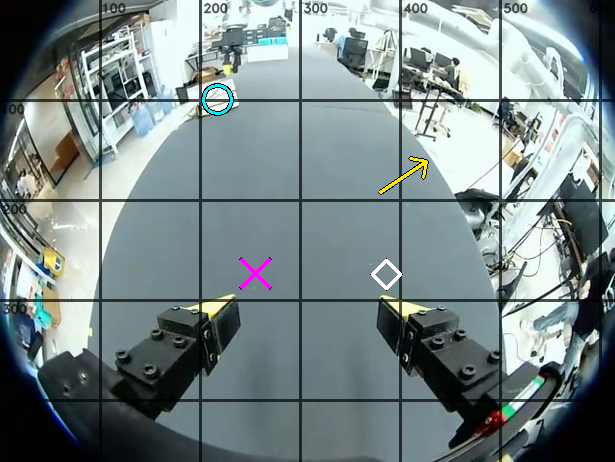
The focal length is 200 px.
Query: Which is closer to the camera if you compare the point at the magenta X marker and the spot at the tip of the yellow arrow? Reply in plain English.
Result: In the depth comparison of the point at the magenta X marker and the spot at the tip of the yellow arrow, the closer one is the point at the magenta X marker.
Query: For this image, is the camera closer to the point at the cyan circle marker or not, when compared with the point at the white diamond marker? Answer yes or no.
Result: No.
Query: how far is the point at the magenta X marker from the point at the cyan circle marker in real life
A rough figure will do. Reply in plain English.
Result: The distance of the point at the cyan circle marker from the point at the magenta X marker is about 572 mm.
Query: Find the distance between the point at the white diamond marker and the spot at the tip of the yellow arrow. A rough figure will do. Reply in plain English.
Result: Between the point at the white diamond marker and the spot at the tip of the yellow arrow, the distance is 314 mm.
